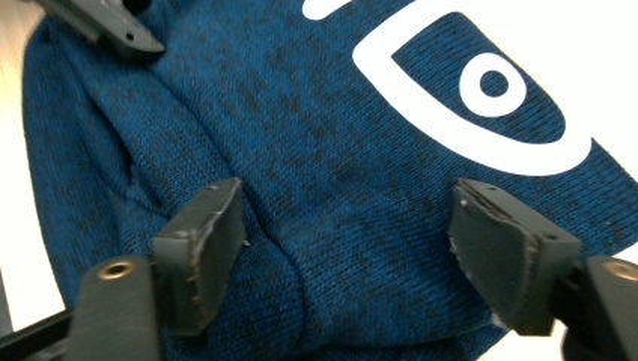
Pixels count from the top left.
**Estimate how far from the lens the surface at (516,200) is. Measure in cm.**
8.1

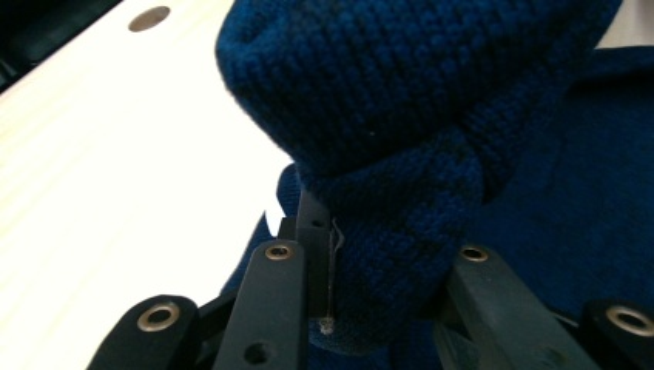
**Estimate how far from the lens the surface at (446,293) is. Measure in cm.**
7.4

